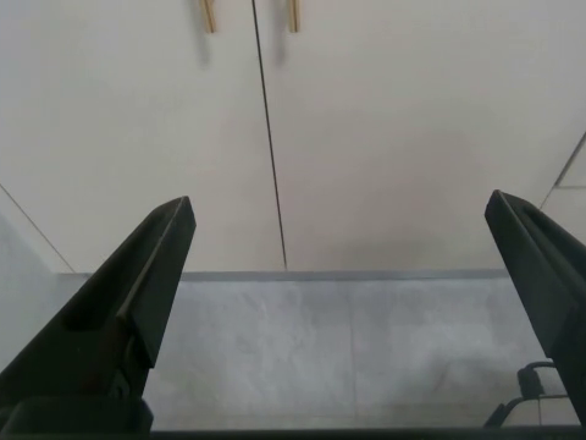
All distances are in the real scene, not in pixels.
I want to know how far the spot at [303, 159] is from the spot at [412, 337]. A rough figure will do. About 42 cm
How far is the spot at [320, 125] to the spot at [247, 295]? A rough figure will do. About 43 cm
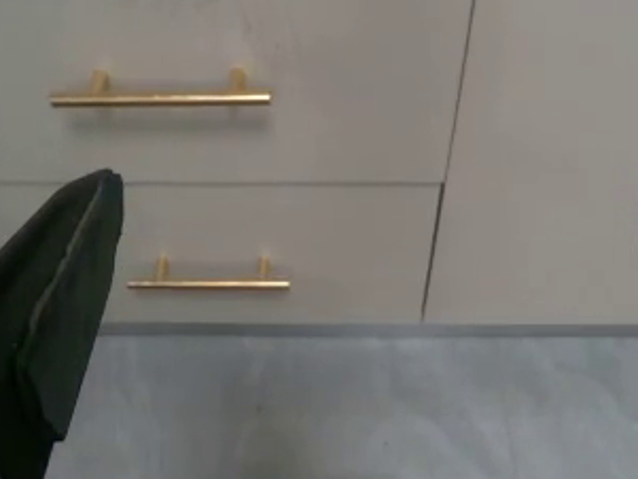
I want to know how far the spot at [274, 357] is from the spot at [100, 109]. A rough figure will do. About 40 cm
How far is the spot at [179, 183] to the spot at [388, 405]? A rough figure will do. About 37 cm
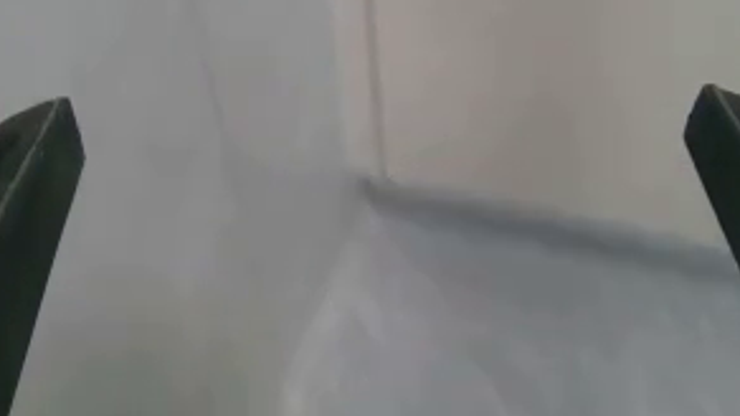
I want to know how far the spot at [472, 232] is from the spot at [726, 356]. A rough figure will do. About 28 cm
How far is the spot at [373, 219] to the spot at [693, 318]? A rough figure will do. About 35 cm
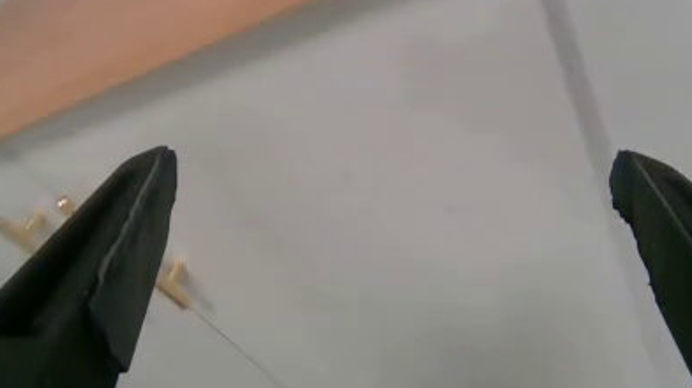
I want to know how far the spot at [616, 110] is from the spot at [535, 103]. A rough figure will do. About 4 cm
How far is the spot at [278, 348] to the spot at [383, 159]? A rough figure will do. About 28 cm
